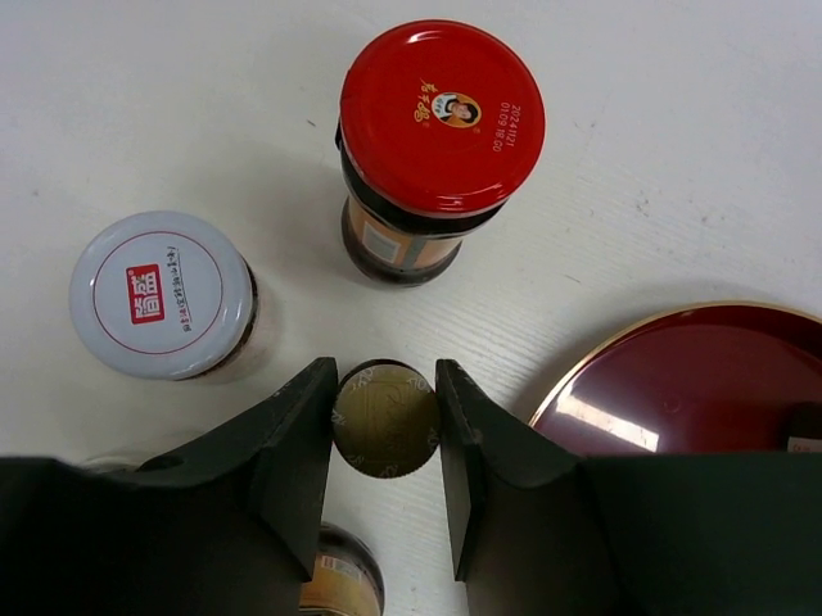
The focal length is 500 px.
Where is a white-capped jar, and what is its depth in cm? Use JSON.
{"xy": [167, 307], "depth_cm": 17.7}
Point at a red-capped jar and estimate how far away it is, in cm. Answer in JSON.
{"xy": [441, 134], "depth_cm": 15.5}
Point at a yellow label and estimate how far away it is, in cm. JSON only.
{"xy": [341, 589], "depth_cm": 19.3}
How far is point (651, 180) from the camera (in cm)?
31.3
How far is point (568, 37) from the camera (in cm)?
32.0
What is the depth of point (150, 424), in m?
0.259
